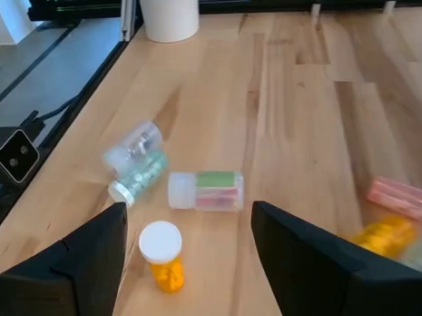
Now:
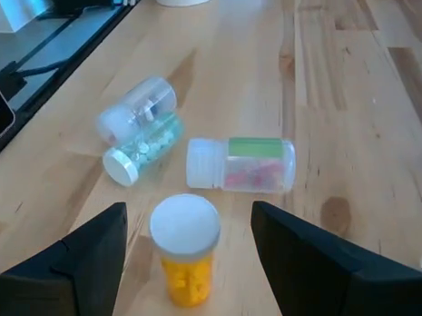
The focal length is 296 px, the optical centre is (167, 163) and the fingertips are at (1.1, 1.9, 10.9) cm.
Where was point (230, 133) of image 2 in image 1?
[204, 163]
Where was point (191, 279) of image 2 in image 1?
[171, 273]
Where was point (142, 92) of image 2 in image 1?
[135, 135]
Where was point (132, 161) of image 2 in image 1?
[129, 190]
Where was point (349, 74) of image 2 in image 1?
[301, 107]
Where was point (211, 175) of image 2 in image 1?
[185, 200]
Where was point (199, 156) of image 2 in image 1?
[176, 186]
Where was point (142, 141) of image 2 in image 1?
[137, 173]
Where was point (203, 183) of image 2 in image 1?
[181, 205]
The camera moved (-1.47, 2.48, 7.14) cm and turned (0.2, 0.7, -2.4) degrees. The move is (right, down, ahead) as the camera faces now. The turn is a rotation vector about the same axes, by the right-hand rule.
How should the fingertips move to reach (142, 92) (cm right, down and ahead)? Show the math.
Same point in image 1: (135, 135)
Lens distortion: small
Without the rotation = (135, 135) rotated by (-0.2, -0.7, 2.4) degrees = (133, 135)
Parallax in y = 135 - 92 = 43 px
Pixels from centre = 135 - 163 = -28 px
Depth = (focal length * move down - pixels from centre * move ahead) / parallax = (296 * 2.48 - (-28) * 7.14) / 43 = (734.08 - (-199.92)) / 43 = 934 / 43 = 21.7 cm
Right of the camera = (x - centre x) * depth / focal length = (142 - 167) * 21.7 / 296 = -1.8 cm
Down from the camera = (y - centre y) * depth / focal length = (92 - 163) * 21.7 / 296 = -5.2 cm
From the fingertips = (right, down, depth) - fingertips = (-1.8, -5.2, 21.7) - (1.1, 1.9, 10.9) = (-2.9, -7.1, 10.8) cm
Between the fingers? no
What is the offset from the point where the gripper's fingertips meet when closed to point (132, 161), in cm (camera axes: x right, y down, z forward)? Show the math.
Same point in image 1: (129, 190)
Lens distortion: small
Without the rotation = (129, 190) rotated by (-0.2, -0.7, 2.4) degrees = (124, 189)
Parallax in y = 189 - 161 = 28 px
Pixels from centre = 189 - 163 = 26 px
Depth = (focal length * move down - pixels from centre * move ahead) / parallax = (296 * 2.48 - 26 * 7.14) / 28 = (734.08 - 185.64) / 28 = 548.44 / 28 = 19.6 cm
Right of the camera = (x - centre x) * depth / focal length = (132 - 167) * 19.6 / 296 = -2.3 cm
Down from the camera = (y - centre y) * depth / focal length = (161 - 163) * 19.6 / 296 = -0.1 cm
From the fingertips = (right, down, depth) - fingertips = (-2.3, -0.1, 19.6) - (1.1, 1.9, 10.9) = (-3.4, -2.0, 8.7) cm
Between the fingers? no
